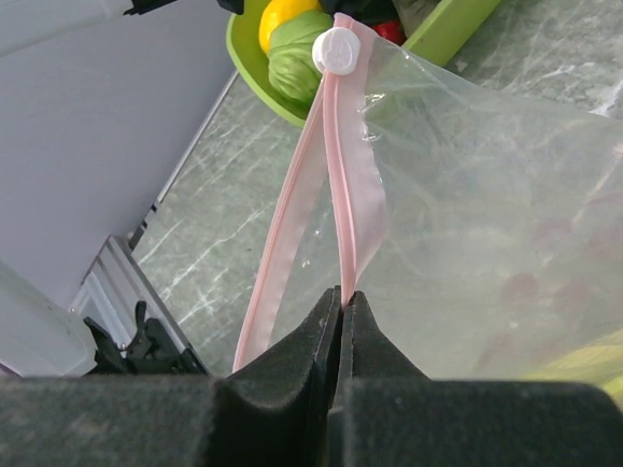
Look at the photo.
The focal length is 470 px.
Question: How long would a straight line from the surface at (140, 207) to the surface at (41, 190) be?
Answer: 5.4 inches

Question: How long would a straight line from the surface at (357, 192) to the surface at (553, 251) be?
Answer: 10.2 inches

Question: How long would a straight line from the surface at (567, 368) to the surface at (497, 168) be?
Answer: 6.9 inches

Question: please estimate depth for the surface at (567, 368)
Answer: 12.4 inches

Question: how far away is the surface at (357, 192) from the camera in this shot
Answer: 6.1 inches

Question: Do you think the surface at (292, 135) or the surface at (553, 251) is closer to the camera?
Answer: the surface at (553, 251)

